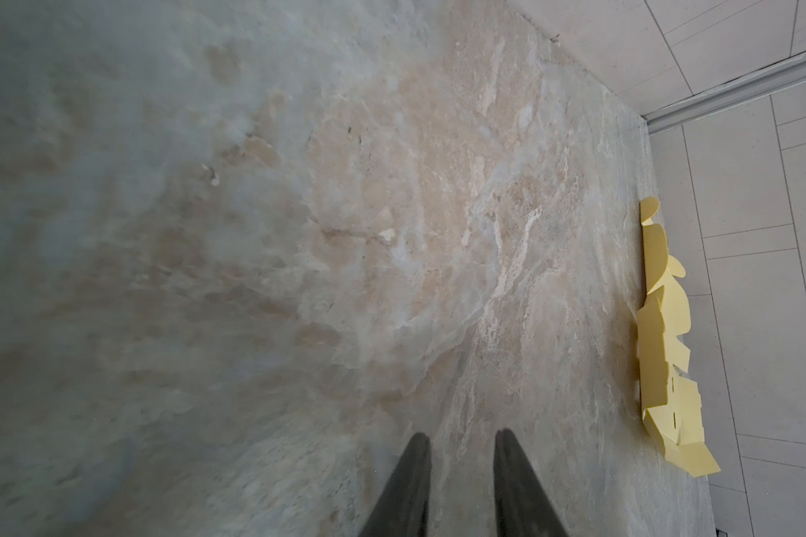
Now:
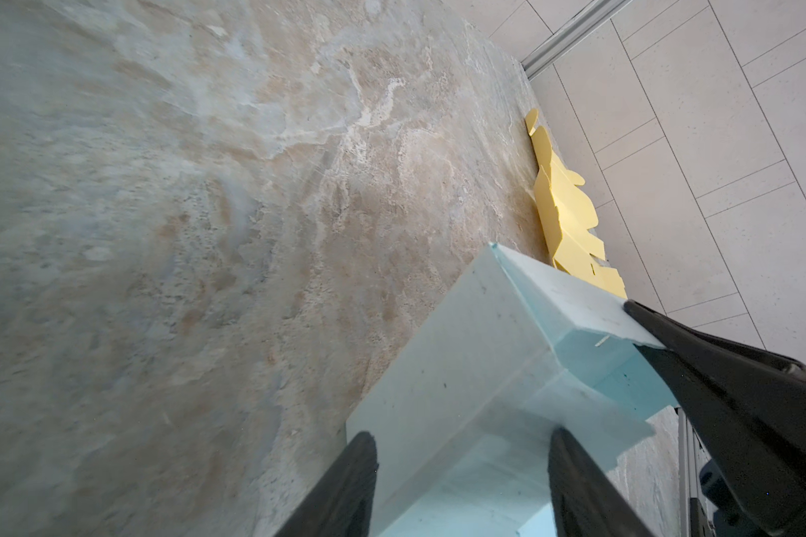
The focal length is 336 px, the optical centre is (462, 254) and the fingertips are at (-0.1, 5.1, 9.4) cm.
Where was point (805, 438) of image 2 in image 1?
out of view
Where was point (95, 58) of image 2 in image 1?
[280, 337]
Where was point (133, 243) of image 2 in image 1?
out of view
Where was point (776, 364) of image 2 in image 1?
out of view
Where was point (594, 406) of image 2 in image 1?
out of view
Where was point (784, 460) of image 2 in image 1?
out of view
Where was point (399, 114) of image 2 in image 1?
[531, 260]
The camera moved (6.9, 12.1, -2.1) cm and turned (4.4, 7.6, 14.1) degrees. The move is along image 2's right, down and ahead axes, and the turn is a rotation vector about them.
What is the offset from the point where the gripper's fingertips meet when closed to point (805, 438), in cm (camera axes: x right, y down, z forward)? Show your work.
Same point in image 1: out of view, so can't triangulate
Depth by eye ≈ 10.8 cm
Right of the camera ≈ 11.1 cm
Down from the camera ≈ 5.5 cm
Offset = (right, down, depth) − fingertips = (11.1, 5.5, 10.8) − (-0.1, 5.1, 9.4) = (11.2, 0.4, 1.4) cm
Is that point where the fingertips would close? no
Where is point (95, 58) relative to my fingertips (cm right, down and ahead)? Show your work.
Same point in image 1: (280, 337)
Lens distortion: small
With the camera's turn undone = (280, 337) rotated by (-4.4, -7.6, -14.1) degrees = (245, 426)
Shift in y = 426 − 58 = 368 px
Pixels from centre = 426 − 254 = 172 px
Depth = (focal length × move down − pixels from centre × move ahead) ÷ shift = (336 × 12.1 − 172 × (-2.1)) ÷ 368 = (4065.6 − (-361.2)) ÷ 368 = 4426.8 ÷ 368 = 12.0 cm
Right of the camera ≈ -13.1 cm
Down from the camera ≈ -6.6 cm
Offset = (right, down, depth) − fingertips = (-13.1, -6.6, 12.0) − (-0.1, 5.1, 9.4) = (-13.0, -11.7, 2.6) cm
Is that point where the fingertips would close? no
